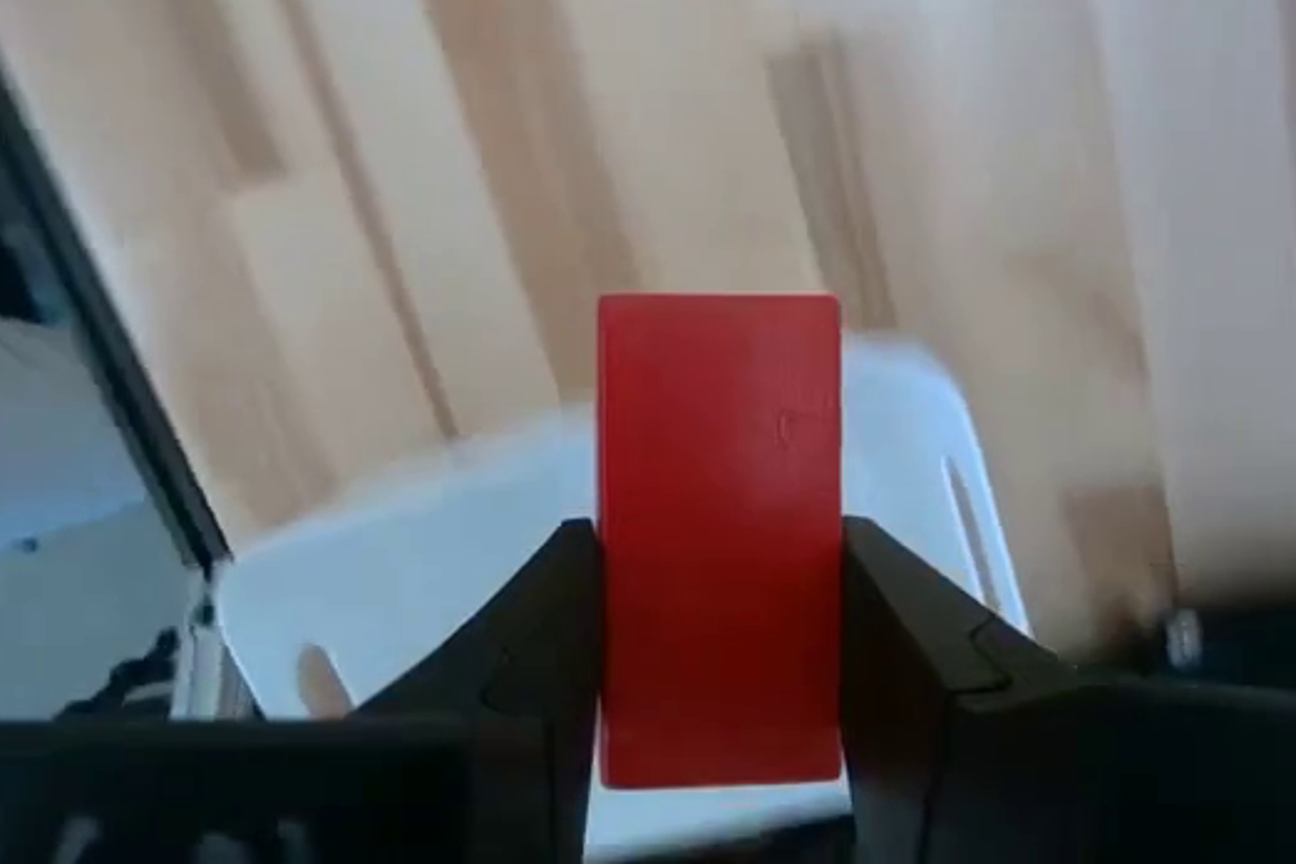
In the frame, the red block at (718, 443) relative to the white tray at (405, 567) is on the right.
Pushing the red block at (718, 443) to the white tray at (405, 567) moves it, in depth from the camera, farther
